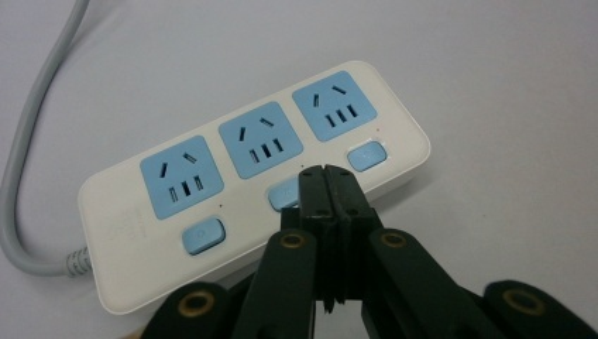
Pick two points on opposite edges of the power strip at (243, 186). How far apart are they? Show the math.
True size ~ 16.4 cm
Endpoints: (90, 256), (408, 113)
Apparent size = sqrt((408 - 90)**2 + (256 - 113)**2) = 349 px
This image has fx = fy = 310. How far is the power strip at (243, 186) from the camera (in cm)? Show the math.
Depth = focal length * true size / apparent size = 310 * 16.4 / 349 = 14.6 cm
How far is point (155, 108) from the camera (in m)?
0.20
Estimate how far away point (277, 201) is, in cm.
13.9
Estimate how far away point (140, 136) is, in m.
0.19
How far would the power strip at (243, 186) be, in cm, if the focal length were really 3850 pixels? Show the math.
Depth = focal length * true size / apparent size = 3850 * 16.4 / 349 = 180.9 cm
